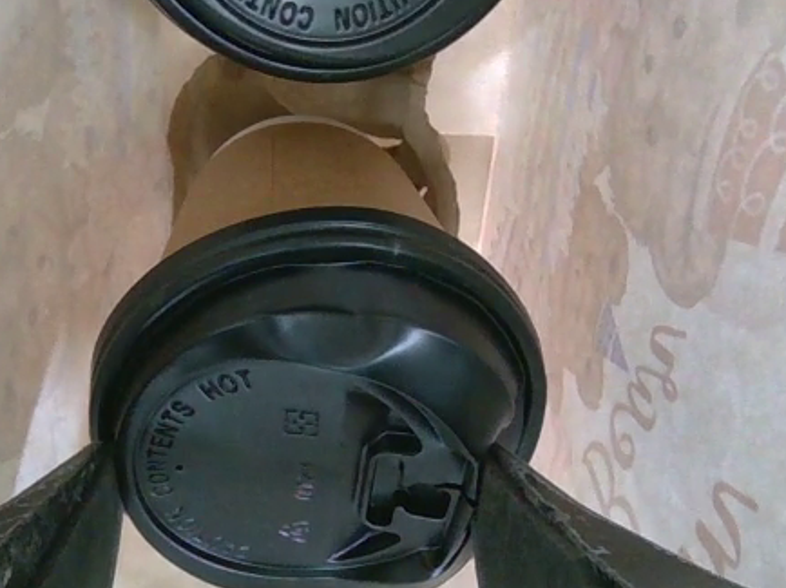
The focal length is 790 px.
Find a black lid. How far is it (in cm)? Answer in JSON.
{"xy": [317, 373], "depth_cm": 12.5}
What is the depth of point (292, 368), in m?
0.125
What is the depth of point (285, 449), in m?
0.133
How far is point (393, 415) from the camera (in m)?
0.130
